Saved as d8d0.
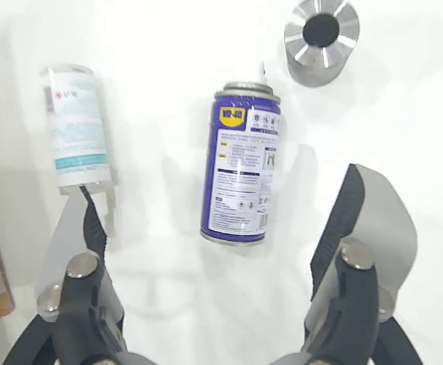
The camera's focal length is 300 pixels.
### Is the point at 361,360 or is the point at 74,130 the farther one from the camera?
the point at 74,130

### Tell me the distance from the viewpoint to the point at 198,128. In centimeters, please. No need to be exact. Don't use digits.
twenty-three centimetres

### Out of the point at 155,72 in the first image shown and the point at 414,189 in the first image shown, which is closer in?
the point at 414,189 in the first image shown

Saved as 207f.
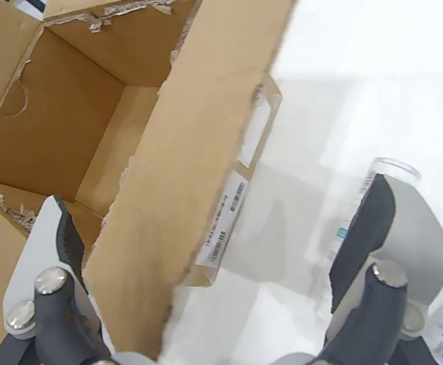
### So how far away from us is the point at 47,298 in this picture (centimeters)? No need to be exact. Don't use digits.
eight centimetres

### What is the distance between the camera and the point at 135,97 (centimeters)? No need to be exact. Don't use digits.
forty-eight centimetres

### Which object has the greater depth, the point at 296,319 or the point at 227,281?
the point at 227,281

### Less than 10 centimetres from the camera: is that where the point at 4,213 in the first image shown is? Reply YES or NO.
NO

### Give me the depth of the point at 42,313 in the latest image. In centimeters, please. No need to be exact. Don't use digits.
seven centimetres

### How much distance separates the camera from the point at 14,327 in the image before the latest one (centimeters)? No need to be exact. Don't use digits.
thirty-one centimetres

